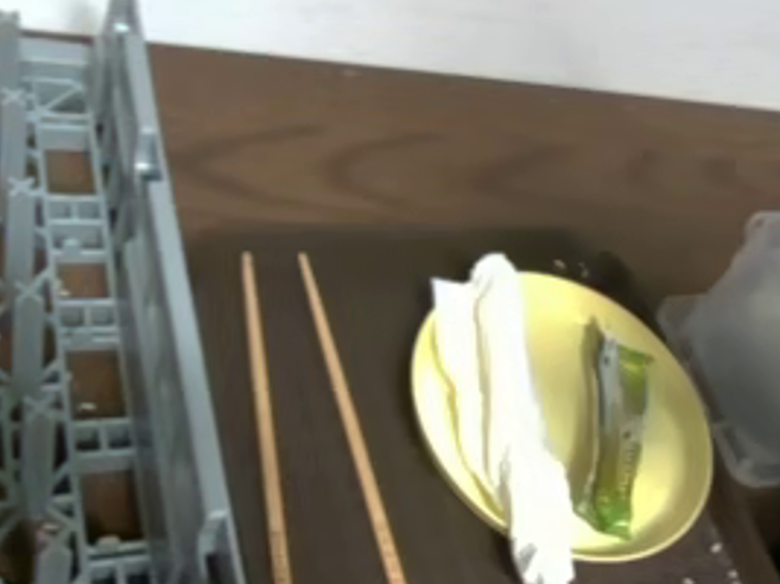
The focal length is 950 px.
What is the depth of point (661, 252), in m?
0.673
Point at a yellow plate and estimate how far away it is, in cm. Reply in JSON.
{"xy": [562, 302], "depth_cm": 58.5}
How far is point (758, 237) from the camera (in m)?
0.550
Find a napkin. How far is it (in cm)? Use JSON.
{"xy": [509, 459], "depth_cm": 47.6}
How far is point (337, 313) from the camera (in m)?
0.527
